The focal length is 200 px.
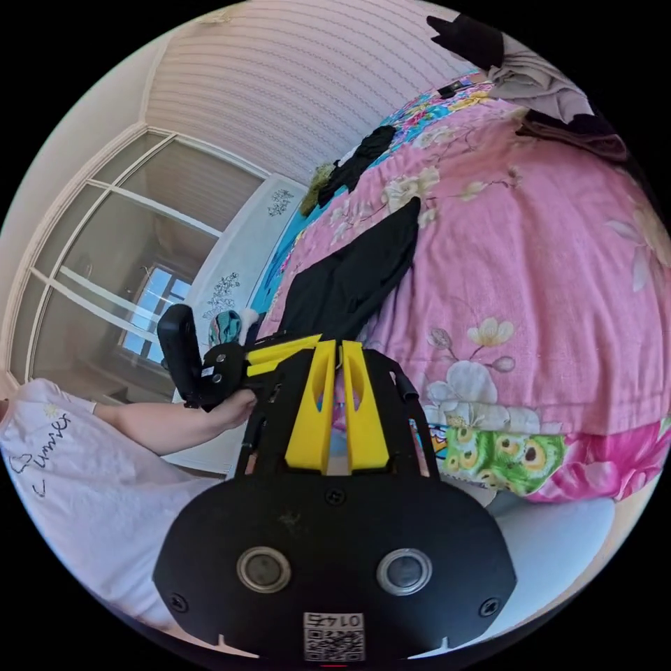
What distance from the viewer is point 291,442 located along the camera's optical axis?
2.49 inches

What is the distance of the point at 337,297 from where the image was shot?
0.389m

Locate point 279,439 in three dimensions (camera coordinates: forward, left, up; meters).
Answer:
(0.064, 0.021, -0.035)

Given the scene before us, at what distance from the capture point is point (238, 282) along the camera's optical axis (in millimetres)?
1317

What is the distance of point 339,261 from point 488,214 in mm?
344

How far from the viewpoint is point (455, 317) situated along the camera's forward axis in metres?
0.178

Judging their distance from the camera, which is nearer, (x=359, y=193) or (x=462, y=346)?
(x=462, y=346)

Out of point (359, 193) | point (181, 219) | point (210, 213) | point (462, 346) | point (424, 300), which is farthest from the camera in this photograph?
point (210, 213)

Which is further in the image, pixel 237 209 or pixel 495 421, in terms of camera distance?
pixel 237 209

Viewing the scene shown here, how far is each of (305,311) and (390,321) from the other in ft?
0.929

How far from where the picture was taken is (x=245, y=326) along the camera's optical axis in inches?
33.28

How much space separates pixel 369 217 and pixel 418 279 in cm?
31.2

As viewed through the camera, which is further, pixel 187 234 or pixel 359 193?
pixel 187 234

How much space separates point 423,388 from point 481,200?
258 millimetres

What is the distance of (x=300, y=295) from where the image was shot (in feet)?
1.799

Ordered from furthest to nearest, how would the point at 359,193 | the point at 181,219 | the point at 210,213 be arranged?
the point at 210,213 → the point at 181,219 → the point at 359,193

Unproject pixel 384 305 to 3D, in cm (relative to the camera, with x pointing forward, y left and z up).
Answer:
(28.0, -6.9, 5.6)

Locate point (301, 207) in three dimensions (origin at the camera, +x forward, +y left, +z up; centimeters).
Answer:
(121.7, 25.7, 98.6)

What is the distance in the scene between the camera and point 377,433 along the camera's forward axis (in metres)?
0.067

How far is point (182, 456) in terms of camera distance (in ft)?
3.425

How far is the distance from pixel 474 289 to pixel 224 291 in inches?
58.39

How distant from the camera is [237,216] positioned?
1345mm

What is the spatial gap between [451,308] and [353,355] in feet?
0.472
